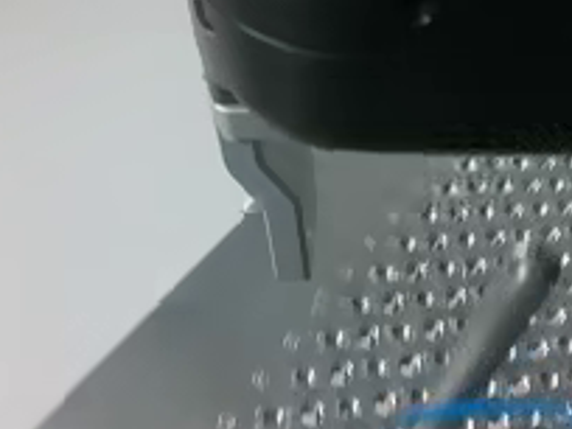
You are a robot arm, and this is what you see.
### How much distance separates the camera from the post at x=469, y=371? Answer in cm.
Close to 19.9 centimetres.

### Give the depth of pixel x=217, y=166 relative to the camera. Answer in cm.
37.9 centimetres, roughly.

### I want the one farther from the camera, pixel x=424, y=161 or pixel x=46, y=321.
The farther one is pixel x=424, y=161.

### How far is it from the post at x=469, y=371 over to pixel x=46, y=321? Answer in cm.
~18.0 centimetres

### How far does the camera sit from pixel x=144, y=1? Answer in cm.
I'd say 43.8 centimetres.

